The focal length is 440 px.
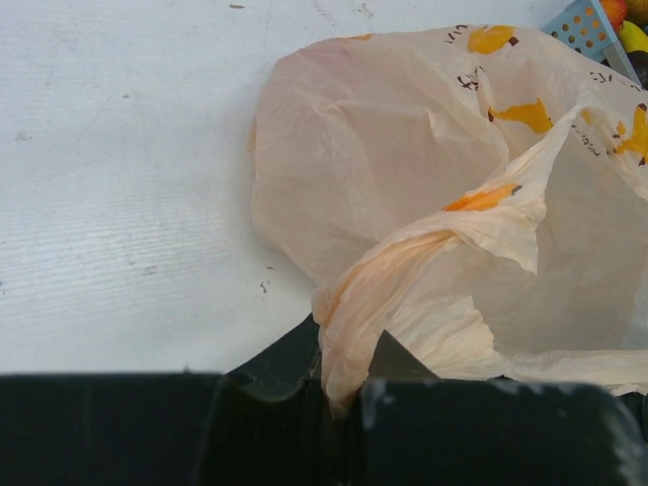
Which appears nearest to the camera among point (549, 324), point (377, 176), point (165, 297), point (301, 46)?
point (377, 176)

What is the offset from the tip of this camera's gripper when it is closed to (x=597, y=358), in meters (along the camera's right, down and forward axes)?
(0.136, 0.043, 0.068)

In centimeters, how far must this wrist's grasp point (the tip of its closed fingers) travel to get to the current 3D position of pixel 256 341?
21.4

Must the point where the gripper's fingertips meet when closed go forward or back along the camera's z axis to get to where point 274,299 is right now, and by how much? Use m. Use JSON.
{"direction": "forward", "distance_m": 0.206}

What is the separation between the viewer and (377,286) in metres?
0.11

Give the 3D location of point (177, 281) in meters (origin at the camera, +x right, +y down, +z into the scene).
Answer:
(-0.107, 0.029, 0.333)

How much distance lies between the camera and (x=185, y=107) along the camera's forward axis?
0.35 meters

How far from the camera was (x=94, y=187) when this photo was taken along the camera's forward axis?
323 millimetres

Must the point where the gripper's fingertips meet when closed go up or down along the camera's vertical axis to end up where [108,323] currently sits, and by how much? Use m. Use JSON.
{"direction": "down", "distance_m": 0.037}

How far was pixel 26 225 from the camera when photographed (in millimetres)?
306

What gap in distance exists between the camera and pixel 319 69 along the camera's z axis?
0.27 meters

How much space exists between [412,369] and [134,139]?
12.45 inches

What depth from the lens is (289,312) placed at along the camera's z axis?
357mm

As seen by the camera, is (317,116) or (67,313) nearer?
(317,116)

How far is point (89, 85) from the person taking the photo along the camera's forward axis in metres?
0.33

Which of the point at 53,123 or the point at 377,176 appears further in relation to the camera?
the point at 53,123

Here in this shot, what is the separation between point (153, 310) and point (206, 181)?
0.340 ft

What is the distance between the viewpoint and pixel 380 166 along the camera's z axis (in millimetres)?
253

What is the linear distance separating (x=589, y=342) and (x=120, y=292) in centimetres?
33.0

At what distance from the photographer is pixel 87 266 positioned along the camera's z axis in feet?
1.03

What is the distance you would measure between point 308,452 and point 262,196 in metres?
0.26

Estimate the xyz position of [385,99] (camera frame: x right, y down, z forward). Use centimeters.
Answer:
(3.5, -8.0, 24.5)

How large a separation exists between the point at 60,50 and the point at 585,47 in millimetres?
496

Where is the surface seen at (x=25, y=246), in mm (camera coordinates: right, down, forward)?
(-195, 2, 305)

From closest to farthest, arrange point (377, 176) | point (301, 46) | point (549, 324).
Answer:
point (377, 176) → point (549, 324) → point (301, 46)

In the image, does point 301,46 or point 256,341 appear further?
point 301,46

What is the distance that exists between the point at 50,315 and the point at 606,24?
1.833 ft
